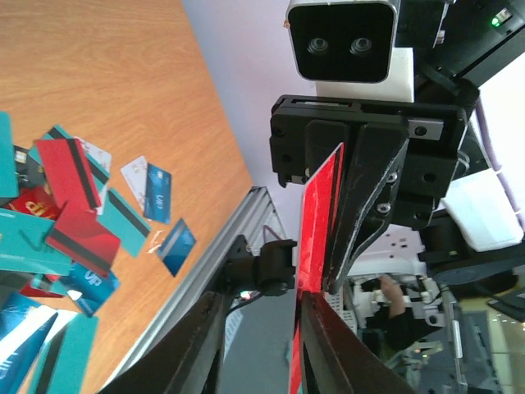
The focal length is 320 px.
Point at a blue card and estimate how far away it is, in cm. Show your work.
Pixel: (157, 204)
Endpoints: (157, 220), (158, 167)
Span in pixels = √((158 - 157)² + (220 - 167)²) = 53 px
Physical span ≈ 8.3 cm
Distance from the camera = focal length × physical span / span in pixels = 320 × 8.3 / 53 = 50.1 cm
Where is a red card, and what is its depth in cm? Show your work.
Pixel: (64, 162)
Endpoints: (57, 139), (79, 209)
Span in pixels = √((79 - 57)² + (209 - 139)²) = 73 px
Physical span ≈ 8.1 cm
Distance from the camera = focal length × physical span / span in pixels = 320 × 8.1 / 73 = 35.5 cm
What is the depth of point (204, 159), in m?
0.627
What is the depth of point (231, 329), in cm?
58.5
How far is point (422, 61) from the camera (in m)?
0.202
